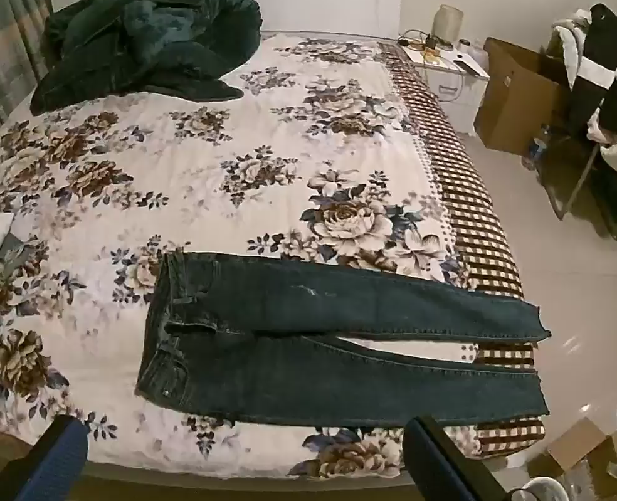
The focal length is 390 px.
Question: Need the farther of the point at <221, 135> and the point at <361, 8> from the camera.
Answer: The point at <361, 8>.

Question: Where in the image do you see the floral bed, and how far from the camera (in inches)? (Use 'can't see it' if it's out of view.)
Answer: <176, 180>, 37.0 inches

